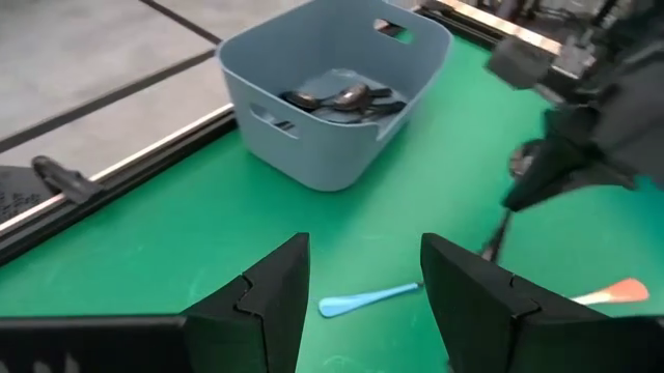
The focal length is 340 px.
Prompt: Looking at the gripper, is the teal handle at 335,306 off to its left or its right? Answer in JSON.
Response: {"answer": "left"}

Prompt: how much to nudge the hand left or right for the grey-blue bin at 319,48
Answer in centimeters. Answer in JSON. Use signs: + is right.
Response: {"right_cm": -3.5}

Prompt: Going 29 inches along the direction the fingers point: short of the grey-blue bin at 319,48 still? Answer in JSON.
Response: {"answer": false}

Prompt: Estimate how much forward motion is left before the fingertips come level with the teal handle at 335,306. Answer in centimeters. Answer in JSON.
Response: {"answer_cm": 15.0}

